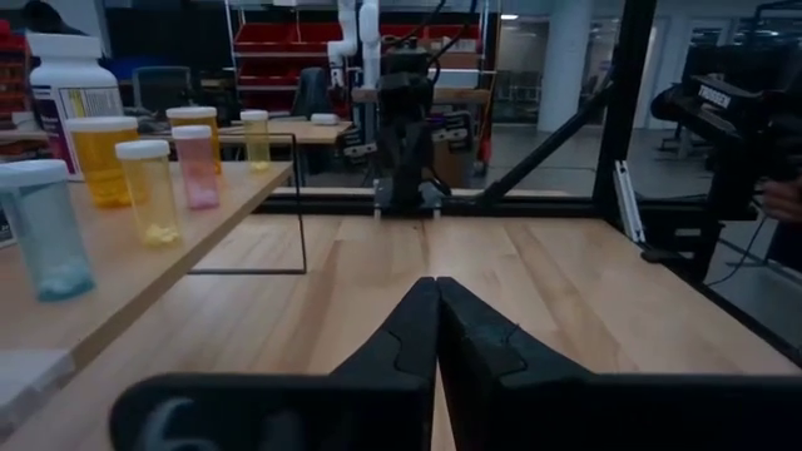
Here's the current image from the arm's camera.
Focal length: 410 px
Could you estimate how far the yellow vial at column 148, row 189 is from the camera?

0.236 m, roughly.

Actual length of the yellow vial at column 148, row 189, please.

0.065 m or so.

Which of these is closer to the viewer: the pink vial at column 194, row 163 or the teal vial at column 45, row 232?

I'd say the teal vial.

